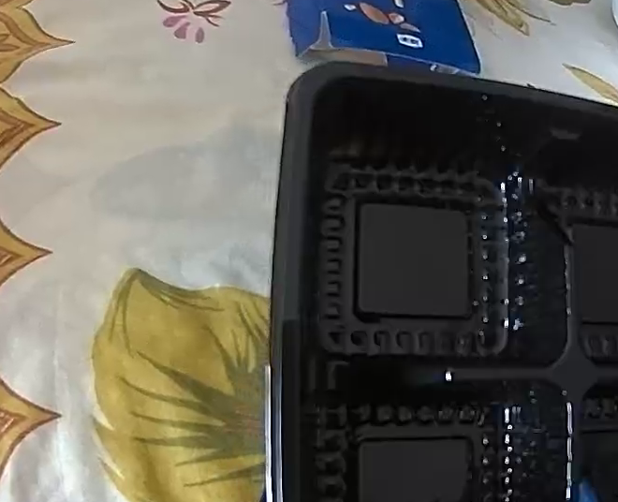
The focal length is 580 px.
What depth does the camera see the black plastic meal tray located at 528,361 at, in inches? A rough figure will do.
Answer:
About 4 in.
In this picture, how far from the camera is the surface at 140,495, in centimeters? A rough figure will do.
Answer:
About 16 cm.
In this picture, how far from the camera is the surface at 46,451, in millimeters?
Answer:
About 160 mm.
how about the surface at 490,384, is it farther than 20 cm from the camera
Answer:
No.
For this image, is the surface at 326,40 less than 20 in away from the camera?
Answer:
Yes.
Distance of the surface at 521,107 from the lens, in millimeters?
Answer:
About 107 mm.
